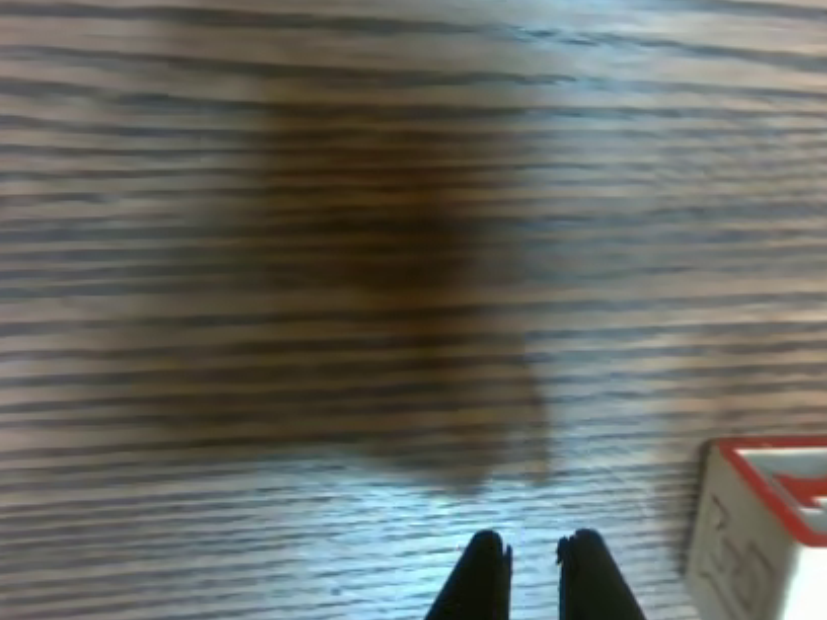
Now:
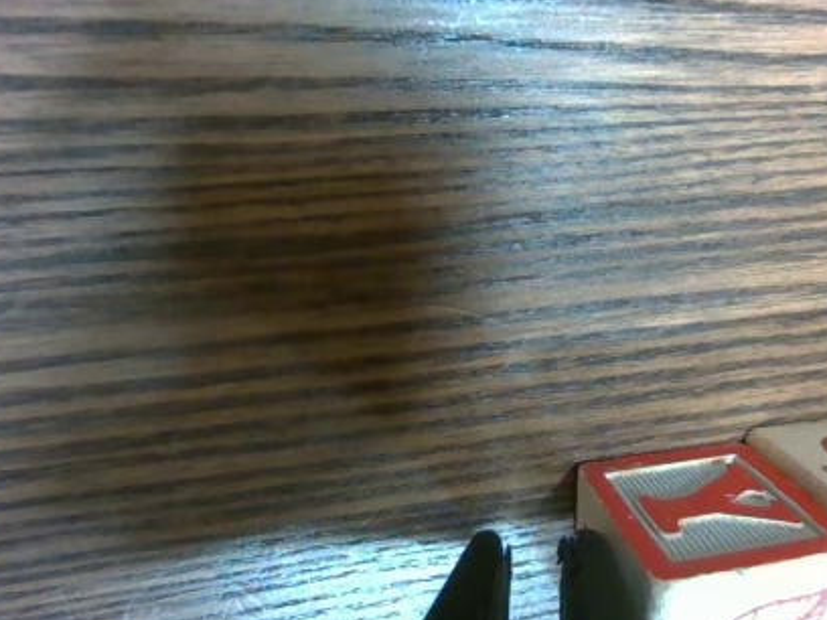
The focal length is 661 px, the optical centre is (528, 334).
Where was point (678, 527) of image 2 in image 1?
[814, 504]
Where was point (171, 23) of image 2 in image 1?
[404, 21]
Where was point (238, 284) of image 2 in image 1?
[432, 258]
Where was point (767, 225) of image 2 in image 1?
out of view
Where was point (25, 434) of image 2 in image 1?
[239, 379]
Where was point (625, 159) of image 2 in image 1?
[788, 162]
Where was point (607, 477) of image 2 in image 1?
[739, 453]
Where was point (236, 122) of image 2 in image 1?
[448, 112]
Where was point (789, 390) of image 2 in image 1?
out of view
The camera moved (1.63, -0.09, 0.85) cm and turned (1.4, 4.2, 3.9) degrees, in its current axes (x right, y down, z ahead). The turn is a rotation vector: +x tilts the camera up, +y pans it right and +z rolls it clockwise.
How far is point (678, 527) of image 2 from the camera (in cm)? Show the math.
In image 1: (814, 504)
Lens distortion: small
Corrected for the turn = (814, 504) rotated by (-1.4, -4.2, -3.9) degrees = (771, 498)
Parallax in x = 771 − 678 = 93 px
Pixels from centre = 771 − 528 = 243 px
Depth = (focal length × move right − pixels from centre × move ahead) ÷ parallax = (661 × 1.63 − 243 × 0.85) ÷ 93 = (1077.43 − 206.55) ÷ 93 = 870.88 ÷ 93 = 9.4 cm
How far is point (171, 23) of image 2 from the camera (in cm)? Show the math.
In image 1: (404, 21)
Lens distortion: small
Corrected for the turn = (404, 21) rotated by (-1.4, -4.2, -3.9) degrees = (334, 46)
Parallax in x = 334 − 171 = 163 px
Pixels from centre = 334 − 528 = -194 px
Depth = (focal length × move right − pixels from centre × move ahead) ÷ parallax = (661 × 1.63 − (-194) × 0.85) ÷ 163 = (1077.43 − (-164.9)) ÷ 163 = 1242.33 ÷ 163 = 7.6 cm
